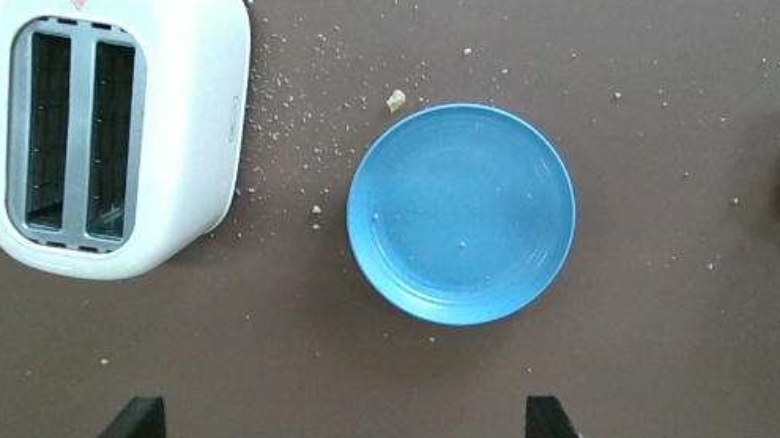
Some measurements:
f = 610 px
What is the two-direction offset between the gripper axis and the white toaster located at x=115, y=109 in cm? -> 17.3 cm left and 8.7 cm up
What's the sideways correction so the jaws line up with the blue plate located at x=460, y=211 in cm? -> 7.6 cm right
